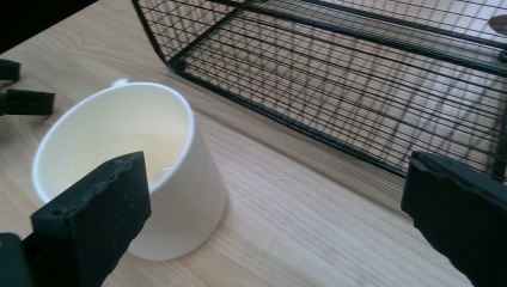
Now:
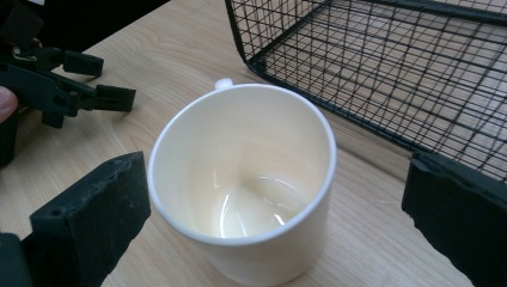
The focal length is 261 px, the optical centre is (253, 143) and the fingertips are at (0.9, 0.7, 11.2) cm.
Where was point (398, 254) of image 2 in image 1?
[285, 219]
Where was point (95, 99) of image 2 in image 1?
[5, 104]
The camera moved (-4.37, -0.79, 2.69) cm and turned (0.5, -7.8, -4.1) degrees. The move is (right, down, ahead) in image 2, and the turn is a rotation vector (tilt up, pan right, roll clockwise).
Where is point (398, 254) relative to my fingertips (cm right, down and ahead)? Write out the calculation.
Same point in image 1: (285, 219)
Lens distortion: small
With the camera's turn undone = (285, 219) rotated by (-0.5, 7.8, 4.1) degrees = (316, 227)
Disparity in x = 316 - 398 = -82 px
Pixels from centre = 316 - 253 = 63 px
Depth = (focal length * move right - pixels from centre * move ahead) / disparity = (261 * (-4.37) - 63 * 2.69) / (-82) = (-1140.57 - 169.47) / (-82) = -1310.04 / (-82) = 16.0 cm
Right of the camera = (x - centre x) * depth / focal length = (398 - 253) * 16.0 / 261 = 8.9 cm
Down from the camera = (y - centre y) * depth / focal length = (254 - 143) * 16.0 / 261 = 6.8 cm
Offset = (right, down, depth) - fingertips = (8.9, 6.8, 16.0) - (0.9, 0.7, 11.2) = (8.0, 6.1, 4.8) cm
If I closed now, would that point be between the fingertips? no
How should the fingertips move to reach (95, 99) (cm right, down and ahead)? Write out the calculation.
Same point in image 1: (5, 104)
Lens distortion: small
With the camera's turn undone = (5, 104) rotated by (-0.5, 7.8, 4.1) degrees = (68, 96)
Disparity in x = 68 - 95 = -27 px
Pixels from centre = 68 - 253 = -185 px
Depth = (focal length * move right - pixels from centre * move ahead) / disparity = (261 * (-4.37) - (-185) * 2.69) / (-27) = (-1140.57 - (-497.65)) / (-27) = -642.92 / (-27) = 23.8 cm
Right of the camera = (x - centre x) * depth / focal length = (95 - 253) * 23.8 / 261 = -14.4 cm
Down from the camera = (y - centre y) * depth / focal length = (99 - 143) * 23.8 / 261 = -4.0 cm
Offset = (right, down, depth) - fingertips = (-14.4, -4.0, 23.8) - (0.9, 0.7, 11.2) = (-15.3, -4.7, 12.6) cm
If I closed now, would that point be between the fingertips? no
